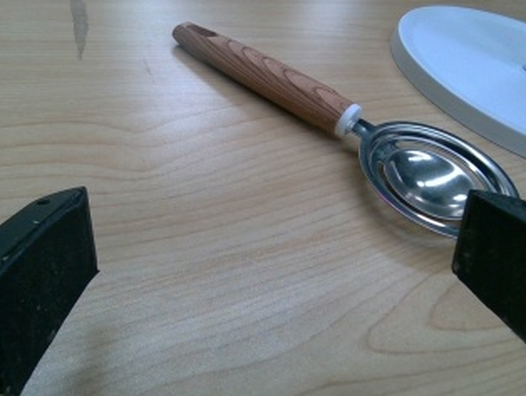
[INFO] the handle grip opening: 19 mm
